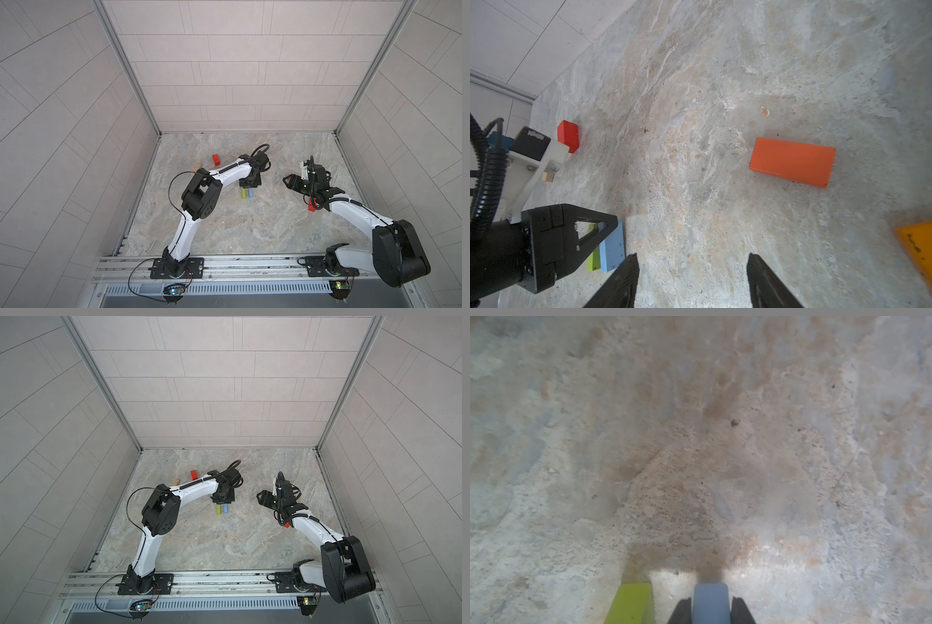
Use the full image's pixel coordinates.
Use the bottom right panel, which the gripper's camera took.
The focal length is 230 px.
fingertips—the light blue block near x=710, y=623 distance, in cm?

1.1 cm from the fingertips.

